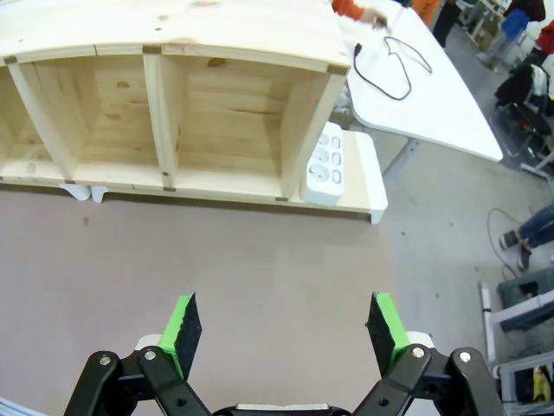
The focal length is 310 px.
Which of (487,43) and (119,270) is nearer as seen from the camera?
(119,270)

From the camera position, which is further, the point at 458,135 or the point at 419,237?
the point at 419,237

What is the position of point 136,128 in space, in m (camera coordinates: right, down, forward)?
(-0.264, -0.161, 0.534)

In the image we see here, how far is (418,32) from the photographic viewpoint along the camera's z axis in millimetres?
1241

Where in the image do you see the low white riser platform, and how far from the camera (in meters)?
[373, 187], 0.604 meters

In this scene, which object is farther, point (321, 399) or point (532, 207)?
point (532, 207)

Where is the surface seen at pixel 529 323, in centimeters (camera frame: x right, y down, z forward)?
(165.1, 71.1, 149.4)

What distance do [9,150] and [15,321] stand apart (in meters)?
0.331

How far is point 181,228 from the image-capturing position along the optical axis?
21.18 inches

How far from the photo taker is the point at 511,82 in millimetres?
2593

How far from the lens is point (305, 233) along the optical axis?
1.915ft

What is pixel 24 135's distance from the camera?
47.9 cm

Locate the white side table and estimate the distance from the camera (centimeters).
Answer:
[449, 113], 93.5 centimeters

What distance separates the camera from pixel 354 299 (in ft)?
1.775

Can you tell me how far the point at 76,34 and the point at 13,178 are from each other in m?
0.356

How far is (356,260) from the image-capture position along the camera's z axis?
579 millimetres

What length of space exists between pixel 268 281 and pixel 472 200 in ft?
7.114

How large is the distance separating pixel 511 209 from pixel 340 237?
96.45 inches

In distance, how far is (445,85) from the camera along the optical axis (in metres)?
1.027
